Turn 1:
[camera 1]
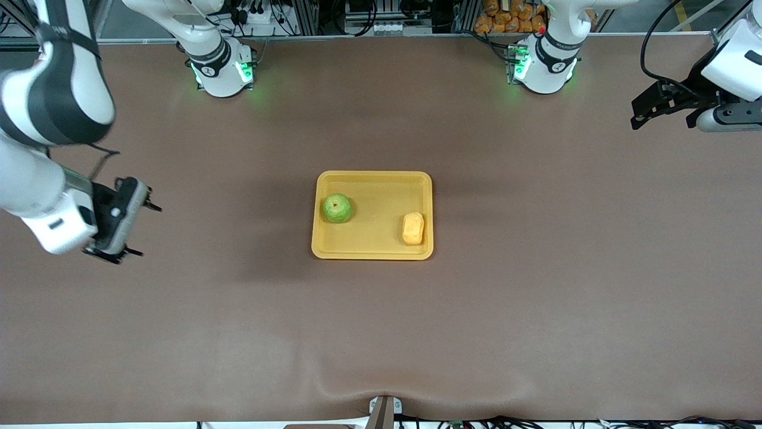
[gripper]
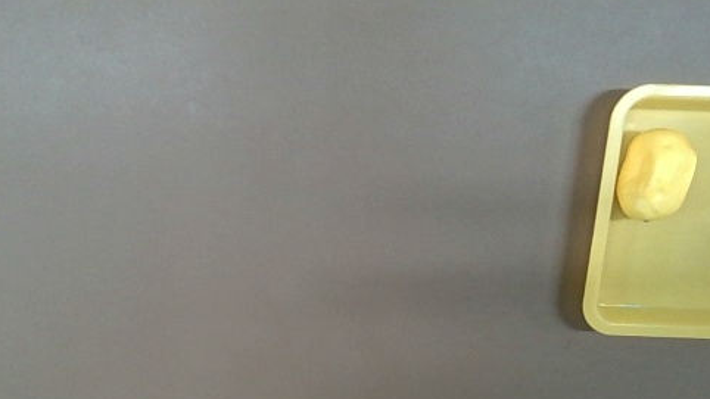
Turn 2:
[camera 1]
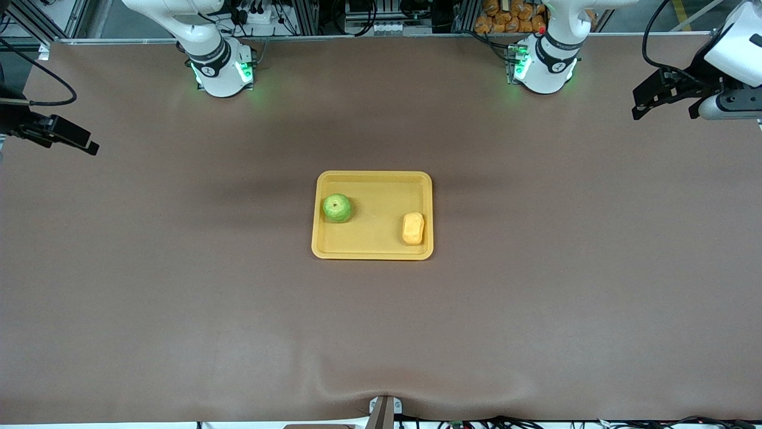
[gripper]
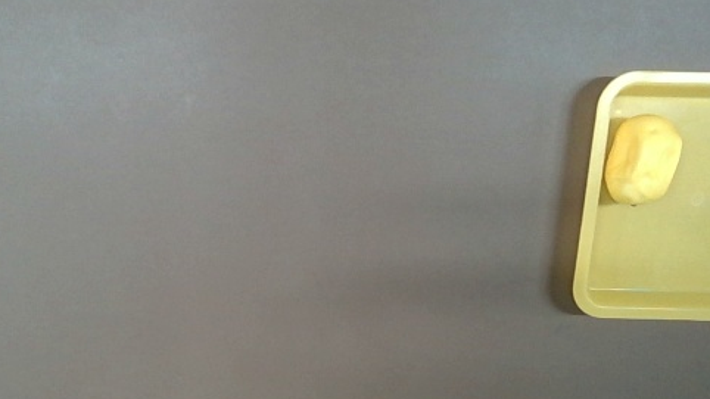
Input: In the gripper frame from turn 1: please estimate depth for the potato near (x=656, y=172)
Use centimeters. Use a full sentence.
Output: From the lens, the potato near (x=656, y=172) is about 55.6 cm away.
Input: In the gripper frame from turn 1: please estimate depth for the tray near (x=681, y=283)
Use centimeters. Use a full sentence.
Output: The tray near (x=681, y=283) sits 62.2 cm from the camera.
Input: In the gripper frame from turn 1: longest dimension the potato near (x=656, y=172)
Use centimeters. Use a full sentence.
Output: The true length of the potato near (x=656, y=172), not its pixel size, is 9.2 cm.
